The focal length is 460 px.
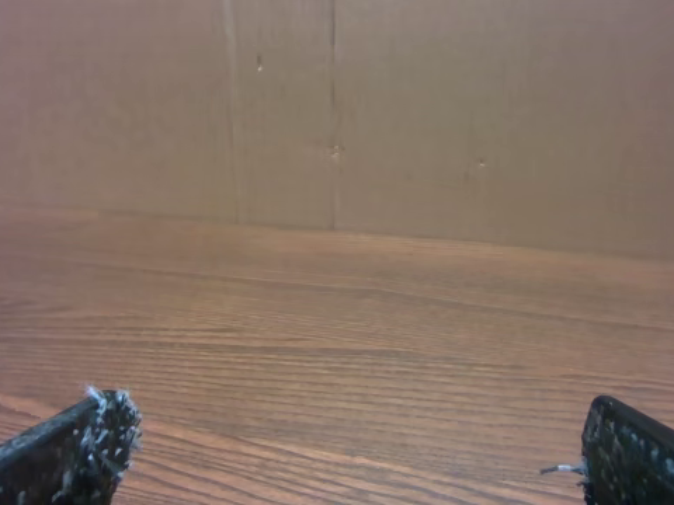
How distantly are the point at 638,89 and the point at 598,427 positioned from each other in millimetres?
551

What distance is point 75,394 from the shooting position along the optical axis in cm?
36.8

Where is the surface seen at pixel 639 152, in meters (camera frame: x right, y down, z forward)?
(0.362, -0.120, 0.520)

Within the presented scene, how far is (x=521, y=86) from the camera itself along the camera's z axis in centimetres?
52.7

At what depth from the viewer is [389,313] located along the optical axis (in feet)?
1.511

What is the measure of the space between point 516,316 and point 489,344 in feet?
0.196

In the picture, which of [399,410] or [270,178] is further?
[270,178]

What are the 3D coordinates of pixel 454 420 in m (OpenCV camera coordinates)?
(0.087, 0.123, 0.330)

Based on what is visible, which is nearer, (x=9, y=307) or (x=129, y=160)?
(x=9, y=307)

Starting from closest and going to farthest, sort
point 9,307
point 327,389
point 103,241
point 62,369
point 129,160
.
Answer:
point 327,389, point 62,369, point 9,307, point 103,241, point 129,160

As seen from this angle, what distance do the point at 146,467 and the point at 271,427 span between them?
83 millimetres

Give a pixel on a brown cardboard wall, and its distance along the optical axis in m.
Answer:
(480, 112), 0.550 m

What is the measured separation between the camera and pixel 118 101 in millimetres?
667

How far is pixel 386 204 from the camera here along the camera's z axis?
24.52 inches

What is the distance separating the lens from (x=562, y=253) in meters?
0.576

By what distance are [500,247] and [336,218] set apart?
0.229 m

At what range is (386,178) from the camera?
2.002 feet

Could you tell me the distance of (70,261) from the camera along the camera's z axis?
58.2 centimetres
